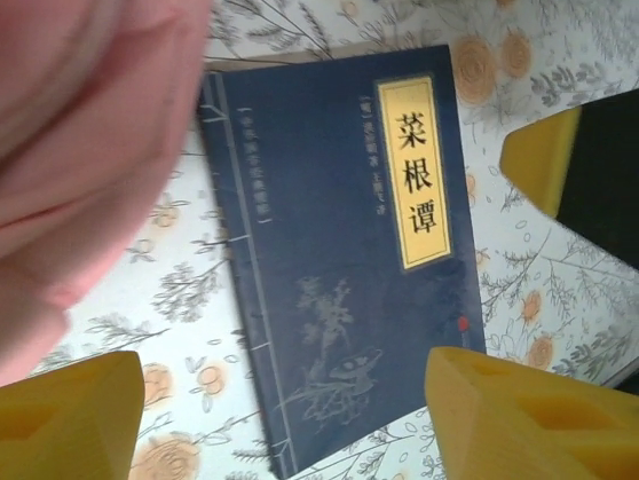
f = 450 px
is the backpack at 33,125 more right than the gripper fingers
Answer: nope
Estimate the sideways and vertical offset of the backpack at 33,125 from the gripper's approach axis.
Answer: left 6.6cm, up 4.0cm
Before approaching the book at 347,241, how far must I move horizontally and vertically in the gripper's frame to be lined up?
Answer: right 3.1cm, down 3.5cm
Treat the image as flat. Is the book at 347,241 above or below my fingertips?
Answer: above
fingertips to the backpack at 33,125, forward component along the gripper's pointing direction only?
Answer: about 4.4cm
